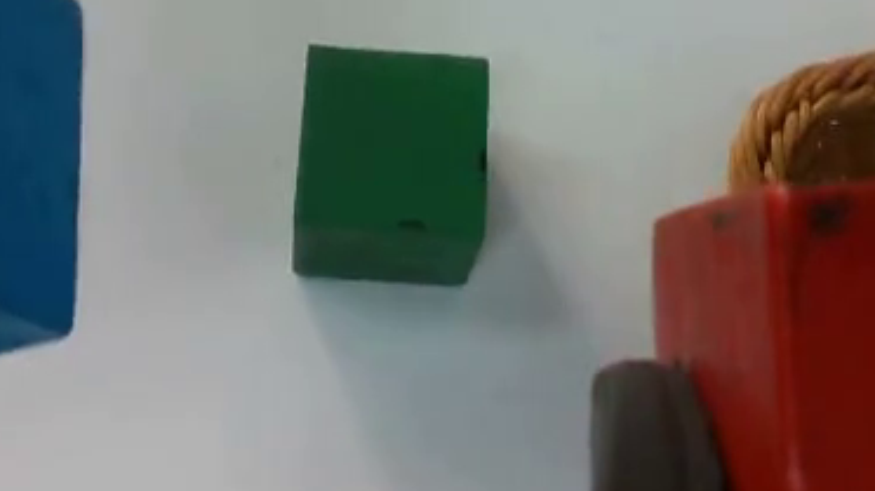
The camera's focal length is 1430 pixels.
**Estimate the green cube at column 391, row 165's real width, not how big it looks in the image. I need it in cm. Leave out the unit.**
4.8

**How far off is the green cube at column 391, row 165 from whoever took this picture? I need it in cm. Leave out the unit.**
36.2

